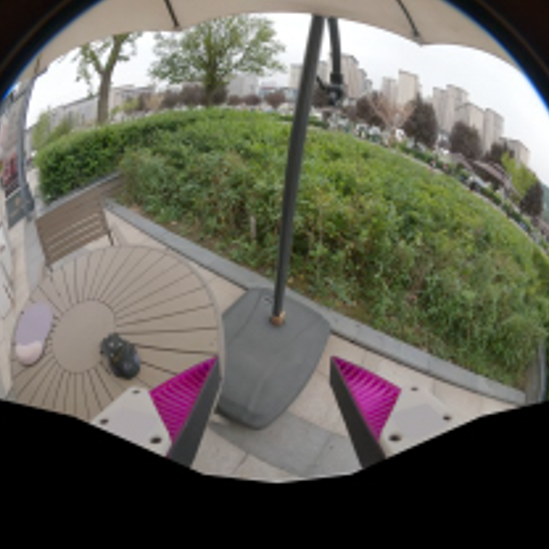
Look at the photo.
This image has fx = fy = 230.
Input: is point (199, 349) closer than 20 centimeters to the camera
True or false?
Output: False.
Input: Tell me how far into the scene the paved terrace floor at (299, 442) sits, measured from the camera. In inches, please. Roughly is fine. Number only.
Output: 38
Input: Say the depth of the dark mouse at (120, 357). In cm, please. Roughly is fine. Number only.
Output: 39
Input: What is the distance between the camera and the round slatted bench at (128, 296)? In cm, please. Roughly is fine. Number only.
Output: 56
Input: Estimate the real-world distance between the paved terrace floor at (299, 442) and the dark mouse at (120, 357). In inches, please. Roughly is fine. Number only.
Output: 40
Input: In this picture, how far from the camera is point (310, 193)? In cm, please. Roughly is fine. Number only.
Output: 151
